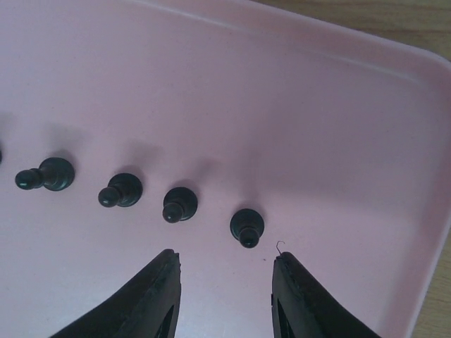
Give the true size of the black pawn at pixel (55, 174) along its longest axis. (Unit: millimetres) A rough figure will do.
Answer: Tip to tip, the black pawn at pixel (55, 174) measures about 23 millimetres.
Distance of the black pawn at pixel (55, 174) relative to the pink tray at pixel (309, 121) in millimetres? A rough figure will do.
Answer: Between the pink tray at pixel (309, 121) and the black pawn at pixel (55, 174), the distance is 116 millimetres.
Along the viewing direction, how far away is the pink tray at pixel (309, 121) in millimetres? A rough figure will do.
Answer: The photo places the pink tray at pixel (309, 121) at a depth of 125 millimetres.
